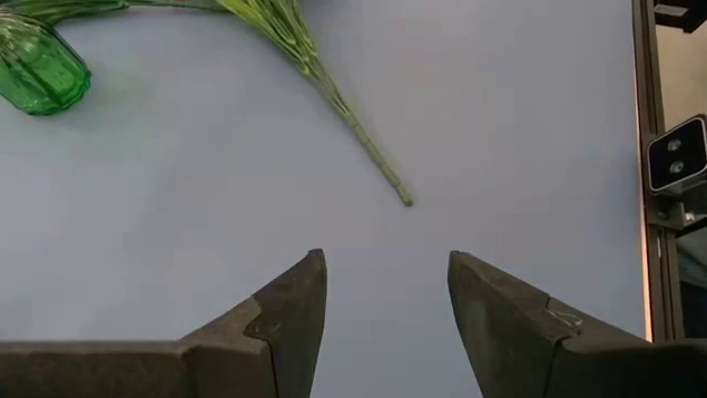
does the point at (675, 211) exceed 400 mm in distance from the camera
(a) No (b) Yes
(a) No
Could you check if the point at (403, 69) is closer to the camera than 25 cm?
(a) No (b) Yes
(a) No
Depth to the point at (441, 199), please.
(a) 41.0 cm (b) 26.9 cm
(b) 26.9 cm
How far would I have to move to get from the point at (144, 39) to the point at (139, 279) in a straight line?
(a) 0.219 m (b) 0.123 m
(a) 0.219 m
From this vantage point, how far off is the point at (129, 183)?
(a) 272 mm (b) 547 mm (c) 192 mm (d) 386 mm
(a) 272 mm
